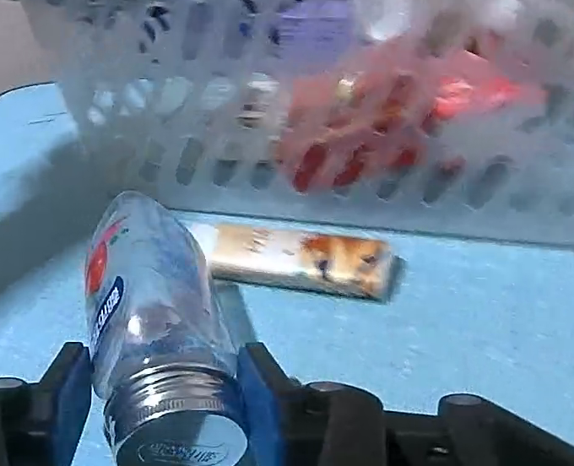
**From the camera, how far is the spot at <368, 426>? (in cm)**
approx. 8.7 cm

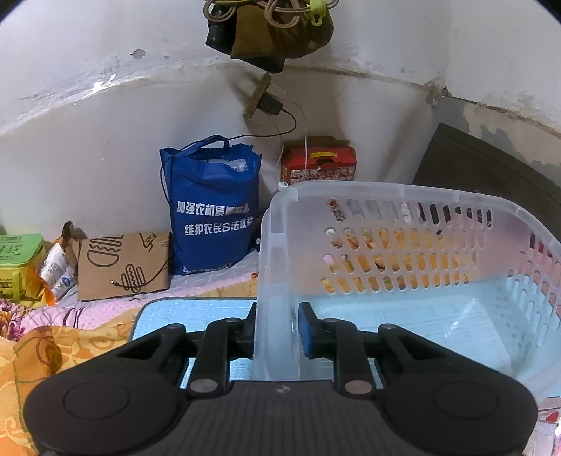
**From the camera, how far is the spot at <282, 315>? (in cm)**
approx. 11.2 cm

